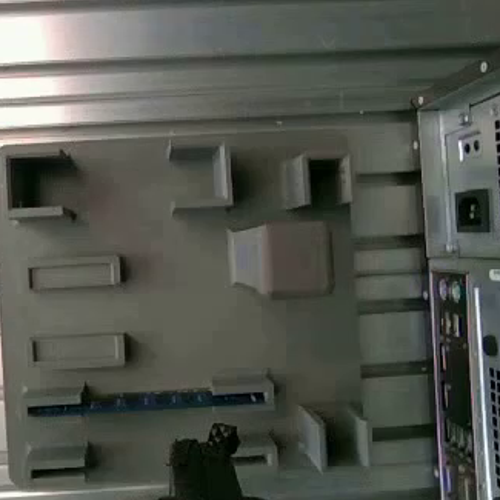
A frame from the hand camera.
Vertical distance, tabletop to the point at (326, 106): 0.0 centimetres.
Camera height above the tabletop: 37.6 centimetres.
